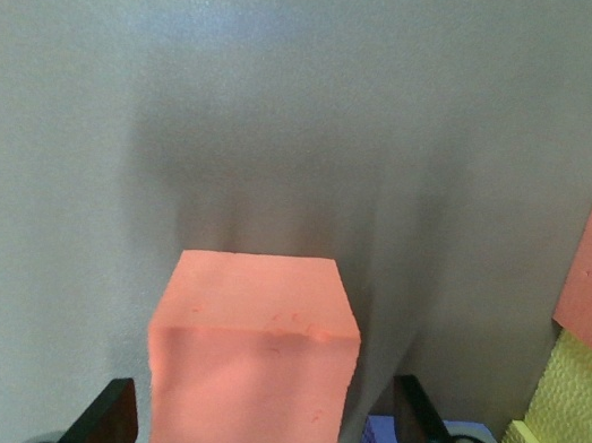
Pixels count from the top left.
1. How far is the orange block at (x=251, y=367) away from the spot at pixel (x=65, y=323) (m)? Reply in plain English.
Measured in 3D, the distance from the orange block at (x=251, y=367) to the spot at pixel (x=65, y=323) is 0.104 m.
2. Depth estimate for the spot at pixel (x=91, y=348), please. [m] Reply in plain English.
The distance from the camera to the spot at pixel (x=91, y=348) comes out to 0.187 m.
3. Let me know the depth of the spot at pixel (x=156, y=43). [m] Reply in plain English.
Looking through the camera, the spot at pixel (x=156, y=43) is about 0.152 m away.
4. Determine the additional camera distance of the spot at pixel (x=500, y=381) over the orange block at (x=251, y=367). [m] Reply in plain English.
The extra depth of the spot at pixel (x=500, y=381) over the orange block at (x=251, y=367) is 0.088 m.
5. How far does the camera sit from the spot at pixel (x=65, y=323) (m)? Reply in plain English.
The distance between the lens and the spot at pixel (x=65, y=323) is 0.182 m.
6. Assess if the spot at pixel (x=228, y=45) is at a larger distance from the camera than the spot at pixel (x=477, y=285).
No
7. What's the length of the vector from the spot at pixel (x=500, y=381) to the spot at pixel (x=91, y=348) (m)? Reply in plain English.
The spot at pixel (x=91, y=348) lies at a distance from the spot at pixel (x=500, y=381) of about 0.190 m.
